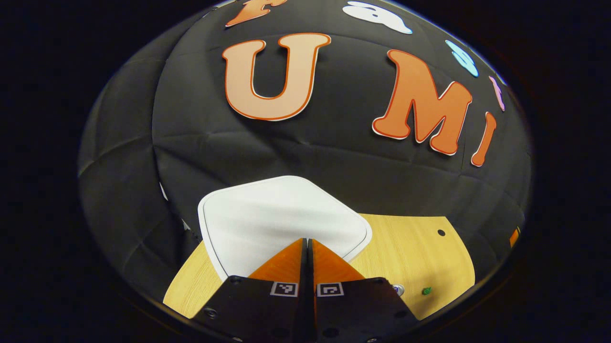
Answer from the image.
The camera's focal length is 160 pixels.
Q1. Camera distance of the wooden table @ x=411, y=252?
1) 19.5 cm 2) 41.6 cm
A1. 2) 41.6 cm

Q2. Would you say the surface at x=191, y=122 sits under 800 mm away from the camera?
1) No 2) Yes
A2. 2) Yes

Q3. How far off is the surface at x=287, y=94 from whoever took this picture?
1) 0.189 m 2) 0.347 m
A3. 2) 0.347 m

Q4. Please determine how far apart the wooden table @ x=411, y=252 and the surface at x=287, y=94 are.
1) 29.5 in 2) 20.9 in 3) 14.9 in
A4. 1) 29.5 in

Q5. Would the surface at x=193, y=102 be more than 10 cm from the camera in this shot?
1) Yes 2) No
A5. 1) Yes

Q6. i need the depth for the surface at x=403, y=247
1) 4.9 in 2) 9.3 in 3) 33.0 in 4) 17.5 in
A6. 4) 17.5 in

